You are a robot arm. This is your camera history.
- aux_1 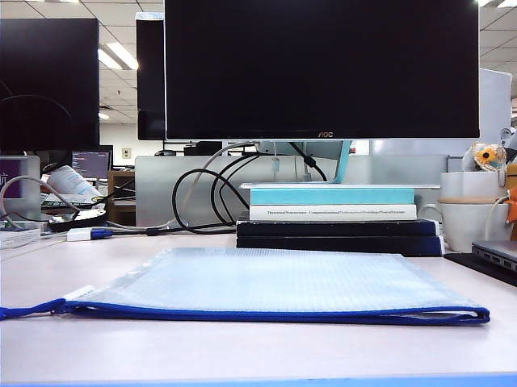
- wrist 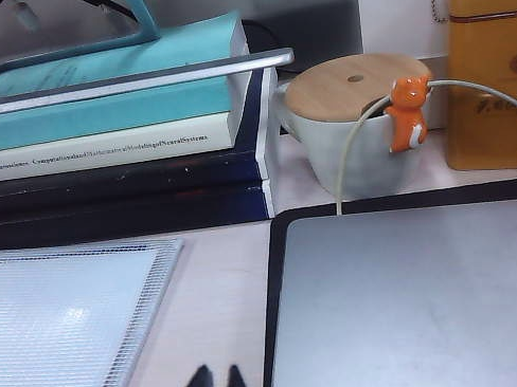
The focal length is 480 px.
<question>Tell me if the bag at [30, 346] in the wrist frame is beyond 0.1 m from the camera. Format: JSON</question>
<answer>{"result": true}</answer>
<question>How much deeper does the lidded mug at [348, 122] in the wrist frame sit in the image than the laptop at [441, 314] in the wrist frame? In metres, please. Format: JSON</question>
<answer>{"result_m": 0.081}</answer>
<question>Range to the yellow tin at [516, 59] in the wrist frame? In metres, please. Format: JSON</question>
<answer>{"result_m": 0.311}</answer>
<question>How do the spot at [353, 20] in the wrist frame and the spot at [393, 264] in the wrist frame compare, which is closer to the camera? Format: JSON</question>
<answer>{"result": "spot at [393, 264] in the wrist frame"}</answer>
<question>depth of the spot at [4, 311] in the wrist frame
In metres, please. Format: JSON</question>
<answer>{"result_m": 0.333}</answer>
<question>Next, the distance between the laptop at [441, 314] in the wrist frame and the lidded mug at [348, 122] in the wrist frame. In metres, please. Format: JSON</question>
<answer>{"result_m": 0.136}</answer>
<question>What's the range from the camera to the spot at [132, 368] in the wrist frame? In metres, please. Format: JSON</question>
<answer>{"result_m": 0.275}</answer>
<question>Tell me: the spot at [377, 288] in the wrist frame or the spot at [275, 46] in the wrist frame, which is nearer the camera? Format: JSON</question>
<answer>{"result": "spot at [377, 288] in the wrist frame"}</answer>
